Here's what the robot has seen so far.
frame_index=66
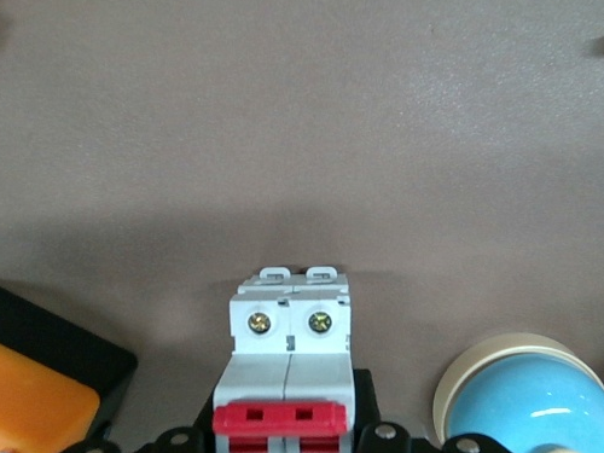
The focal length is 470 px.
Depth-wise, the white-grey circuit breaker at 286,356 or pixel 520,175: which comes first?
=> The white-grey circuit breaker at 286,356
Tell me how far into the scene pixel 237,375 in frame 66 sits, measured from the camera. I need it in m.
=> About 0.127 m
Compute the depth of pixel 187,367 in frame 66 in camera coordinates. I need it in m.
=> About 0.187 m
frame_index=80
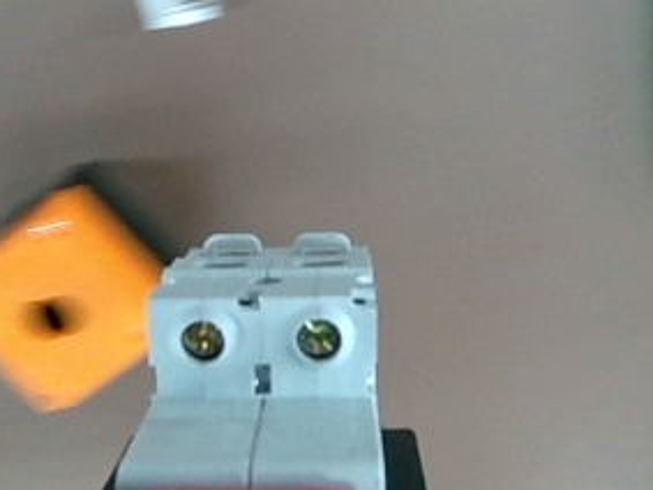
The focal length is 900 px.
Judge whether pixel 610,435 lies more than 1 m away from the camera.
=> No
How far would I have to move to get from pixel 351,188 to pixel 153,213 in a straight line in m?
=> About 0.100 m
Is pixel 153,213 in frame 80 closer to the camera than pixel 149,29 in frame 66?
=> No
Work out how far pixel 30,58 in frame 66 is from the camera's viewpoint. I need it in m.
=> About 0.178 m
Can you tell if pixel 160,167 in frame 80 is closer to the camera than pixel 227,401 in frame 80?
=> No
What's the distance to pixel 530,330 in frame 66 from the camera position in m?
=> About 0.173 m
